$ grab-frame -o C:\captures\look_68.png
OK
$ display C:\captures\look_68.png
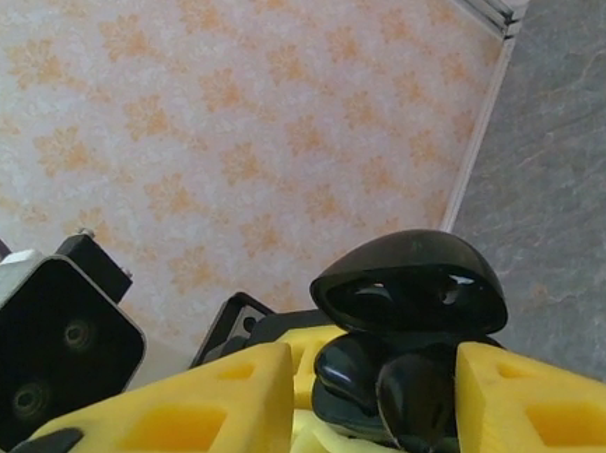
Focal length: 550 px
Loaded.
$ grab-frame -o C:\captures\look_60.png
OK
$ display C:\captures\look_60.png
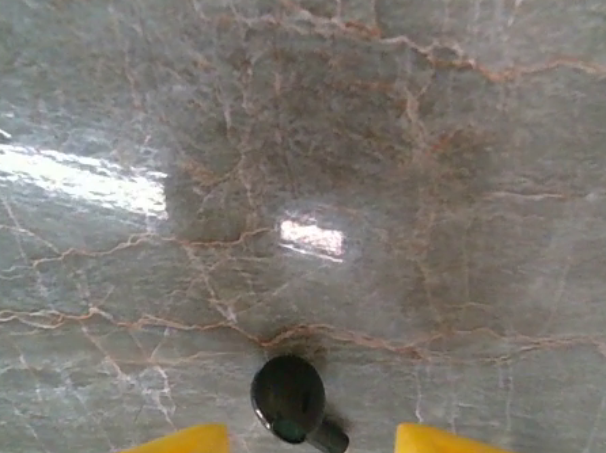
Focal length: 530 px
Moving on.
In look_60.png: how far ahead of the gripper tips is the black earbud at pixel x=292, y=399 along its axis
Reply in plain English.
Approx. 0.7 cm.
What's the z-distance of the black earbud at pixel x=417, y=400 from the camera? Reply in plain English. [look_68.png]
About 9.2 cm.
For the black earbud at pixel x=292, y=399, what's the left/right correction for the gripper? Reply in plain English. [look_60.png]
Best guess: 0.4 cm to the left.
